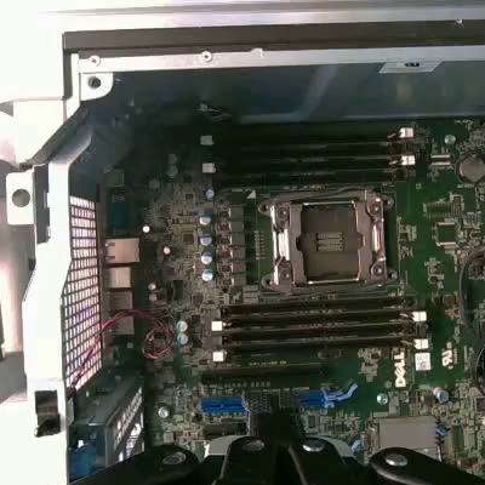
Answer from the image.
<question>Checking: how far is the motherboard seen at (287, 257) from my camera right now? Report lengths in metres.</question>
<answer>0.355</answer>
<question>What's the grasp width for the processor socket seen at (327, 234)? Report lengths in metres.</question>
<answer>0.082</answer>
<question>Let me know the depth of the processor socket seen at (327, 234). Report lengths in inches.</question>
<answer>14.2</answer>
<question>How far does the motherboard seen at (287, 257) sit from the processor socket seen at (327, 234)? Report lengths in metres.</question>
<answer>0.035</answer>
